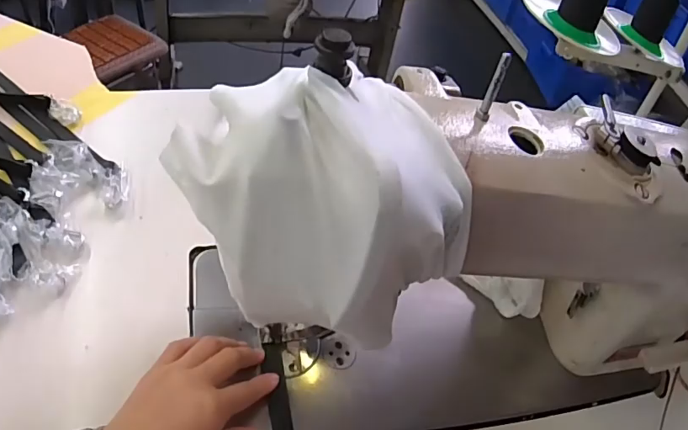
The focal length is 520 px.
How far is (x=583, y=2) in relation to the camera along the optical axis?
494mm

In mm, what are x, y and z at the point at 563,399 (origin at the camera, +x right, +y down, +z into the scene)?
(216, 165, 440)

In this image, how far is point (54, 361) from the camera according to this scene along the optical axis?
1.108 feet

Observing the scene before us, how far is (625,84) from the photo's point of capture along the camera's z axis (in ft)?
6.152

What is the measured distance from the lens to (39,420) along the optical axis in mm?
308

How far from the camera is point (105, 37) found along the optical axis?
109.3cm

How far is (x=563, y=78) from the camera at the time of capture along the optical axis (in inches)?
76.06

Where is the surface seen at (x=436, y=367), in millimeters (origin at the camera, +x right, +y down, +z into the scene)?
(81, 126, 419)

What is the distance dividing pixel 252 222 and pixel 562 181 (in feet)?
0.534

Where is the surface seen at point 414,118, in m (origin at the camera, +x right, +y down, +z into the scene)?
(0.035, -0.047, 0.250)

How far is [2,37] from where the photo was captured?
619 millimetres

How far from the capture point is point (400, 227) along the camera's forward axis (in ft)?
0.660

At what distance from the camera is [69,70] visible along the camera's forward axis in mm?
583
